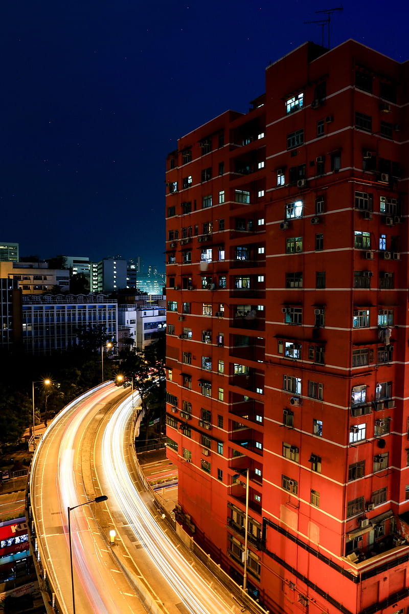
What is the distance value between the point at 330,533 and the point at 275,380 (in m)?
9.14

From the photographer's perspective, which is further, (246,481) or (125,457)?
(125,457)

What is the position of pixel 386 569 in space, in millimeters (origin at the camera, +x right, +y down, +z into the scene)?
(10537, 15147, 21703)

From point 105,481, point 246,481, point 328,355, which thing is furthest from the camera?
point 105,481

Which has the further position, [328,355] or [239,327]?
[239,327]

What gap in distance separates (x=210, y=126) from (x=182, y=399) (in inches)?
960

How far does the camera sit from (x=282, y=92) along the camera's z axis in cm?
2461

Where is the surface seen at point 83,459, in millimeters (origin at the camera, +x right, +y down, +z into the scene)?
(-12776, 16003, 39500)

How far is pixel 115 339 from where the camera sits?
7962 centimetres

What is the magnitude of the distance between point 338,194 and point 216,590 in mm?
25019

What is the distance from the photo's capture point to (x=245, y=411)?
30.8m

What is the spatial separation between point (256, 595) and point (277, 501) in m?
8.89

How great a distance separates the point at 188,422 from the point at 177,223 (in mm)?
18855

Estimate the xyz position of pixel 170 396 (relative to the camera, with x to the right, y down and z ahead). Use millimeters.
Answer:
(-3405, 8985, 37594)

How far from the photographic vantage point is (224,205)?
99.9 feet

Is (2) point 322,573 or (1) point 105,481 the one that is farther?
(1) point 105,481

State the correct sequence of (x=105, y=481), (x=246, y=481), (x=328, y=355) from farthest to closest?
(x=105, y=481) > (x=246, y=481) > (x=328, y=355)

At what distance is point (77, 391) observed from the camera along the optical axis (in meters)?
60.4

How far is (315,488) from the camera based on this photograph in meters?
22.3

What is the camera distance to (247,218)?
3102cm

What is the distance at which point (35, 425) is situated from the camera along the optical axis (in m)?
55.3

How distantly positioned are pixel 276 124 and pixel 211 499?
29.5m

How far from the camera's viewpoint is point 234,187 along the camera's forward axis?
29641 millimetres
